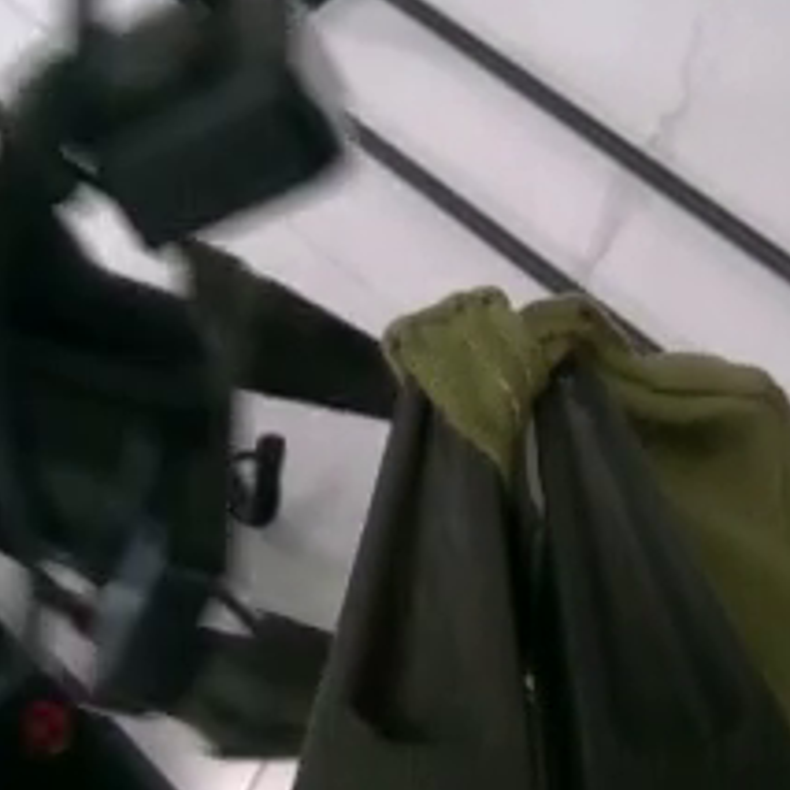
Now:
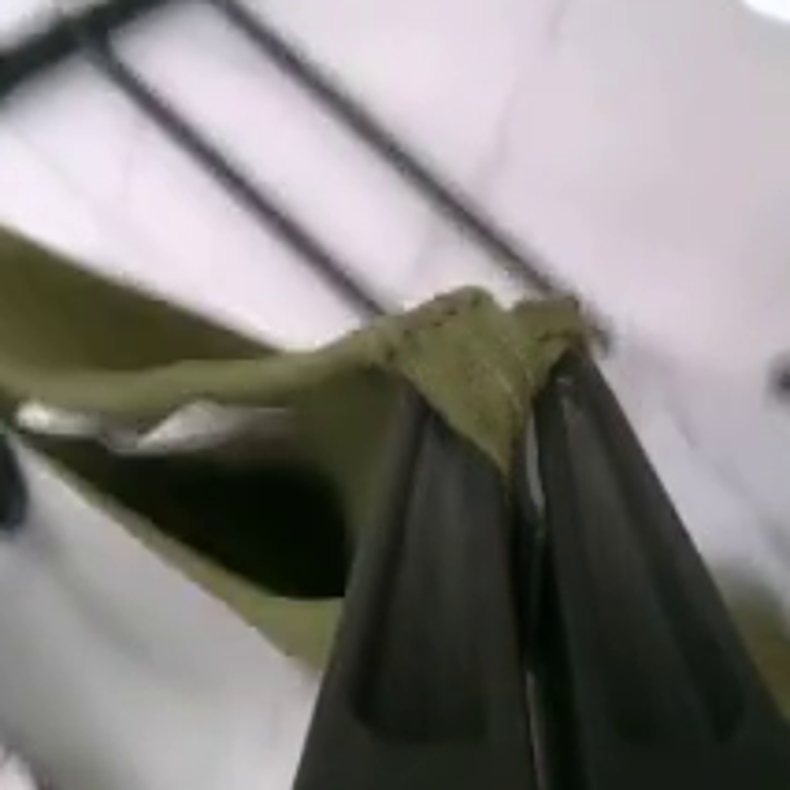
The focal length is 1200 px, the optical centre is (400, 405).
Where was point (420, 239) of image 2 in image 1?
[605, 204]
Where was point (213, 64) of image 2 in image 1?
[376, 52]
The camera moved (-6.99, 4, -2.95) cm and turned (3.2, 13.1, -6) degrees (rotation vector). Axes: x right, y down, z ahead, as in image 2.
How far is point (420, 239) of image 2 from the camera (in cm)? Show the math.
Match in image 1: (605, 204)
Lens distortion: small
Without the rotation = (605, 204) rotated by (-3.2, -13.1, 6) degrees = (344, 283)
Shift in x = 344 - 420 = -76 px
Pixels from centre = 344 - 400 = -56 px
Depth = (focal length * move right - pixels from centre * move ahead) / shift = (1200 * (-6.99) - (-56) * (-2.95)) / (-76) = (-8388 - 165.2) / (-76) = -8553.2 / (-76) = 112.5 cm
